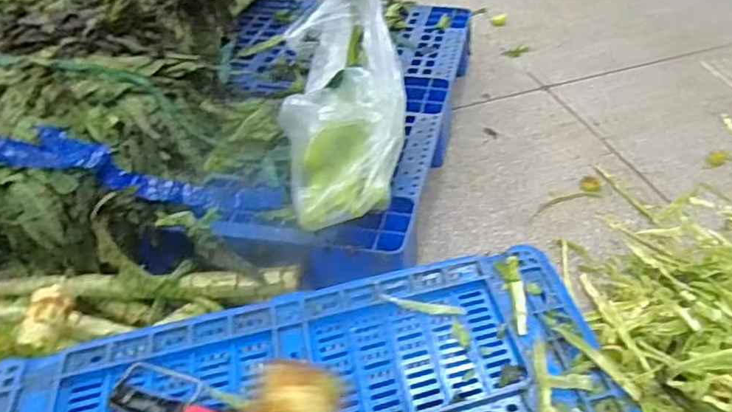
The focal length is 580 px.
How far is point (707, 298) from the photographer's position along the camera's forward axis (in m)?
0.923

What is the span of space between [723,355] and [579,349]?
42.7 cm

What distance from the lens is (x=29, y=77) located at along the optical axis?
1.157m

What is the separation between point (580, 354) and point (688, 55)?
5.227 ft

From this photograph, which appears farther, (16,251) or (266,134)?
(266,134)

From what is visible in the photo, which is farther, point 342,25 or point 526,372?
point 342,25

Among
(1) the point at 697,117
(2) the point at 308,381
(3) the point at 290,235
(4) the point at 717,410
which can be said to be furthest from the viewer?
(1) the point at 697,117

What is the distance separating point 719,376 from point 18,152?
1.149 metres

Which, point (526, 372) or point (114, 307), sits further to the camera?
point (114, 307)

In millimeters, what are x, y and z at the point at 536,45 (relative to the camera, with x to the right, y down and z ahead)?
(542, -509, 1779)

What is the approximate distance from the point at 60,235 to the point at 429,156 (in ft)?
2.123

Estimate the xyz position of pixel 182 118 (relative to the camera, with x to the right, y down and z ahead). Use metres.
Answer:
(-0.351, -0.173, 1.201)

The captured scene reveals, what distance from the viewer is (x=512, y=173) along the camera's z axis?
131.4 centimetres

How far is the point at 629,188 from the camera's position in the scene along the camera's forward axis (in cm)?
124.9

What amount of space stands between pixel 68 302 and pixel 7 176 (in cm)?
32.7

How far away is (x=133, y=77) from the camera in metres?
1.161

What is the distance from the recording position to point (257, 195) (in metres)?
1.094

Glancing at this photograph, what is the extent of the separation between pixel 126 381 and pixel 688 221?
107.2 cm

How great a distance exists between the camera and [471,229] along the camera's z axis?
1.194 metres

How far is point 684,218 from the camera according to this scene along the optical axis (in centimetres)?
115.9

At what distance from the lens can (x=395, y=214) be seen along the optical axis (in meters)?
1.028

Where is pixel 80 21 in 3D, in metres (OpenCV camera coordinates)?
(-0.543, -0.358, 1.208)

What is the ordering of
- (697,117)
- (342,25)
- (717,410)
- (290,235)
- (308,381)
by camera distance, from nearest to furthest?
(308,381)
(717,410)
(290,235)
(342,25)
(697,117)
